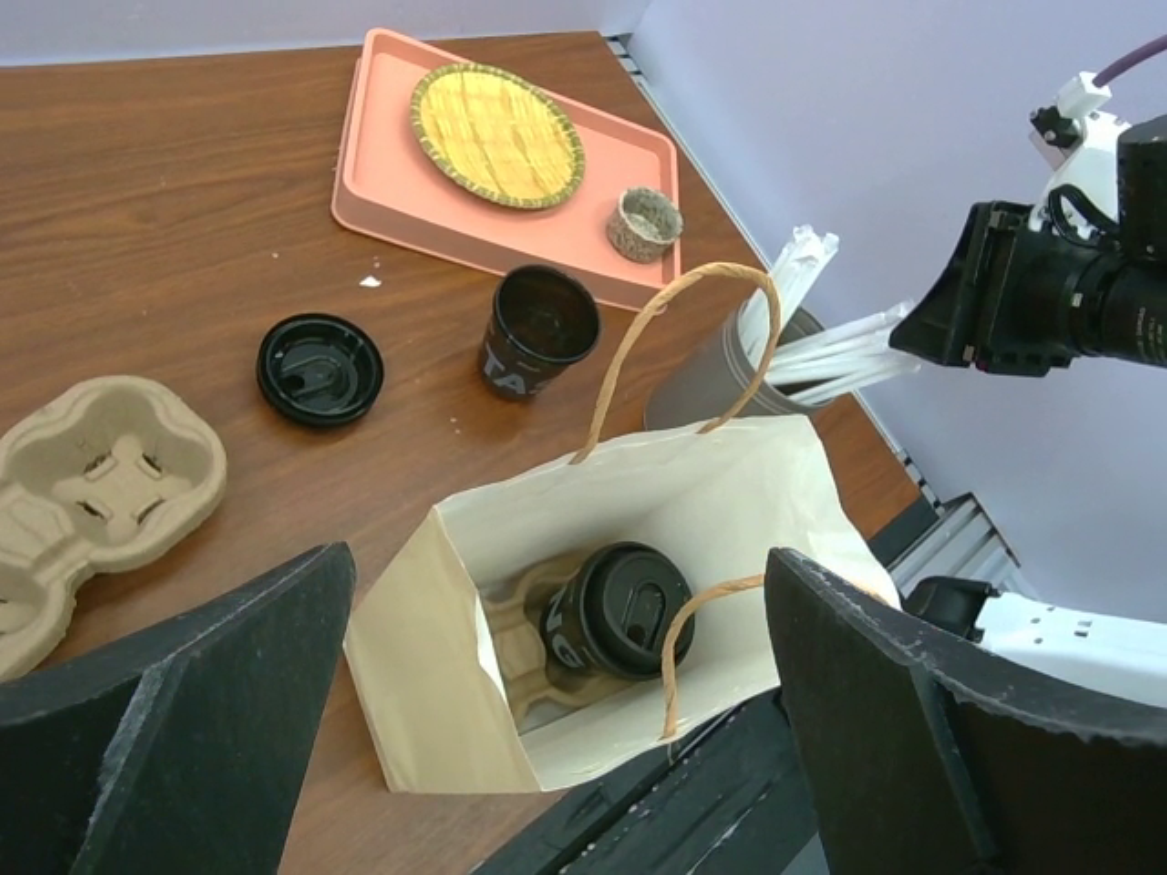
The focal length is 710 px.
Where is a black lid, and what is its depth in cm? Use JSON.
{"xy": [318, 365], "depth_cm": 54.2}
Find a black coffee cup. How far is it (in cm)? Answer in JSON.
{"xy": [544, 318], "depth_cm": 59.1}
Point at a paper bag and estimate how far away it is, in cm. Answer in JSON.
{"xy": [715, 493], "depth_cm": 43.4}
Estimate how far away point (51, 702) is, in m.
0.070
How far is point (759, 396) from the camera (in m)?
0.554
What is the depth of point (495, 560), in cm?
44.5
